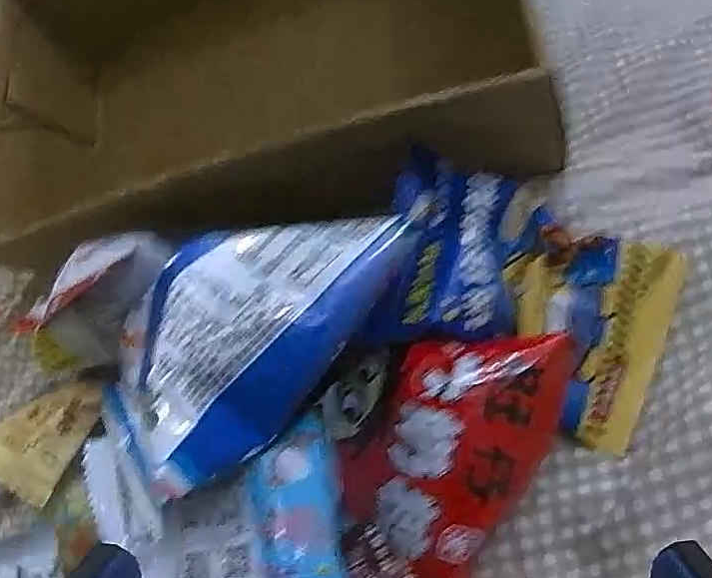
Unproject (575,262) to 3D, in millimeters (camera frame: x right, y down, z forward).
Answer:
(73, -10, 198)

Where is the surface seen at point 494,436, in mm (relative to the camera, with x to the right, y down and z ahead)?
(40, 42, 171)

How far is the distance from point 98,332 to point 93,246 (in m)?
0.04

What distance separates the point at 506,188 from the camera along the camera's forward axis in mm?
206

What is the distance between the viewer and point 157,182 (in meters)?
0.22

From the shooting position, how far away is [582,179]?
248 mm

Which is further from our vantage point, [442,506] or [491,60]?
[491,60]

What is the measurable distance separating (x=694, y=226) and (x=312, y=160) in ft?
0.48

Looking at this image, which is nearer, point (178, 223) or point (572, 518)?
point (572, 518)

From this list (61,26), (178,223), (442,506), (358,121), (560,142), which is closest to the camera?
(442,506)

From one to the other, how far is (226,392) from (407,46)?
22.2cm

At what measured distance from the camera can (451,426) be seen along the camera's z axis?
171 mm

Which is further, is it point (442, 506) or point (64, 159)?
point (64, 159)

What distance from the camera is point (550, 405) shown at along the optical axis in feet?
0.59

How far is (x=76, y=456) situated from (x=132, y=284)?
0.240 ft

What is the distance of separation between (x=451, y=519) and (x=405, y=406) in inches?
1.41

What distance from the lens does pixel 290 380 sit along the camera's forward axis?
163 mm

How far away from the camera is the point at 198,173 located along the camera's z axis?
213mm

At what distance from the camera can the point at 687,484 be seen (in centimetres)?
16.9

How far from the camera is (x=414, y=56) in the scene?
0.30m

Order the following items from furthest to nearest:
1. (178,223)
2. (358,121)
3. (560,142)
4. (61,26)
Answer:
(61,26)
(178,223)
(560,142)
(358,121)

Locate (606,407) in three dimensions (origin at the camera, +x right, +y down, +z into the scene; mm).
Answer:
(85, 39, 193)

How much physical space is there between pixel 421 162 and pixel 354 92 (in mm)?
115
